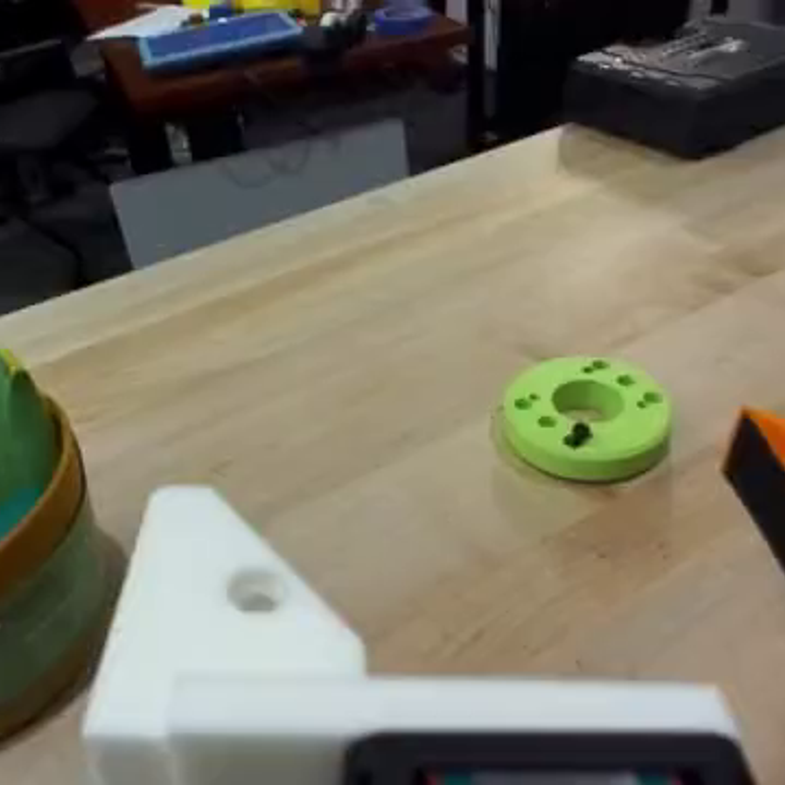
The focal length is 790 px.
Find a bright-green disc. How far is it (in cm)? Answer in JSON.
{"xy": [587, 406], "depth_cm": 45.0}
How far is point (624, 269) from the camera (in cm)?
57.6
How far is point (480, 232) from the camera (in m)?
0.639
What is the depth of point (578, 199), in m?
0.670
